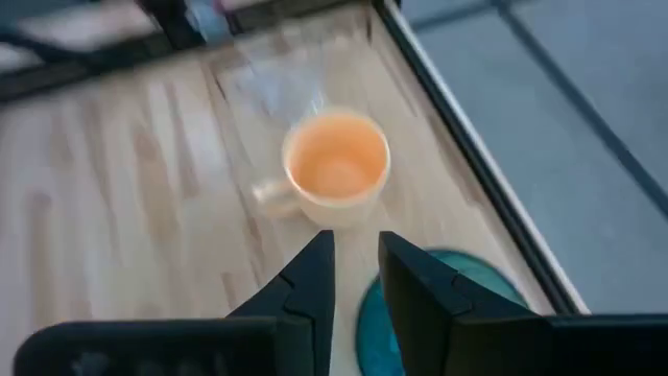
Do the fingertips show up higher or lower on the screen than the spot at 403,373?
higher
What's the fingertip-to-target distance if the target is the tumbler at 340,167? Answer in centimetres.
27.0
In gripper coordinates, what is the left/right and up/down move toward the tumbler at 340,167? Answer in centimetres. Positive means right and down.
-0.1, 5.6
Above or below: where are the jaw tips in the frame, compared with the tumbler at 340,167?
below
